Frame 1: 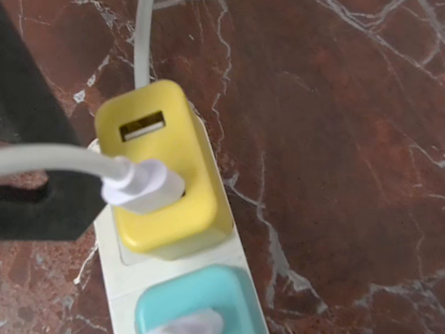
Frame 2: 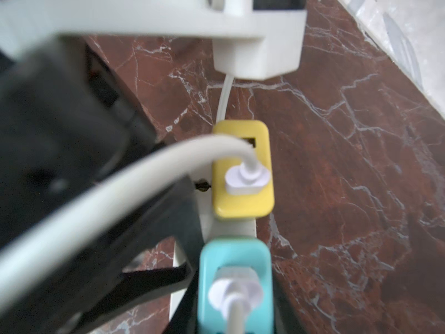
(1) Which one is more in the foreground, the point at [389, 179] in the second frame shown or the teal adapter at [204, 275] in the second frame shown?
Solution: teal adapter at [204, 275] in the second frame shown
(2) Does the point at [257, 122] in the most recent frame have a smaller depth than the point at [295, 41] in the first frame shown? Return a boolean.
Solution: true
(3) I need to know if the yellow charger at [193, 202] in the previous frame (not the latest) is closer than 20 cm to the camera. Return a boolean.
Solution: true
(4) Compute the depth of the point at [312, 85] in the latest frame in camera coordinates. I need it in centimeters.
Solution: 19.0
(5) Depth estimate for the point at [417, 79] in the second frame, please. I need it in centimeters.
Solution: 22.1
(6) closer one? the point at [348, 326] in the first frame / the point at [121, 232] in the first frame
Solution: point at [121, 232] in the first frame
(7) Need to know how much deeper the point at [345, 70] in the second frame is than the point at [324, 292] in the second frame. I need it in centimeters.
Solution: 6.8
